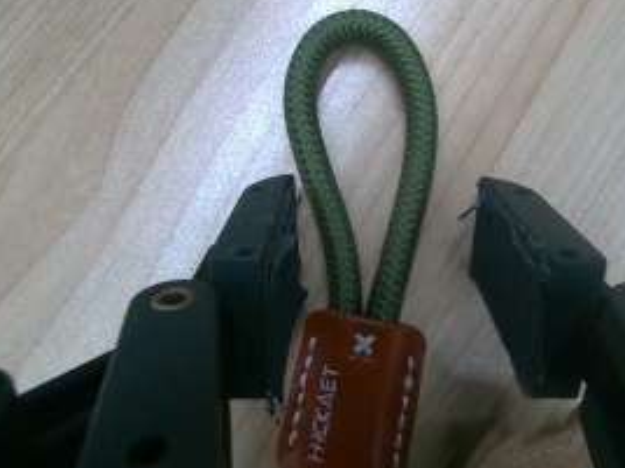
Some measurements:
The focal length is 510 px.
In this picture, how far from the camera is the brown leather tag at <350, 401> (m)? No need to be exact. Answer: 0.10 m
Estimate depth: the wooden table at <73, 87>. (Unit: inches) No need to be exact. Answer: 5 in
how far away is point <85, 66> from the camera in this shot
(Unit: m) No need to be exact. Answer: 0.12 m
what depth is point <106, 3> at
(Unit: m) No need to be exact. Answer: 0.12 m
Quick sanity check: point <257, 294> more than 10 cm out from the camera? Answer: no
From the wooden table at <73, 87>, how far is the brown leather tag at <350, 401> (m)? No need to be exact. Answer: 0.09 m
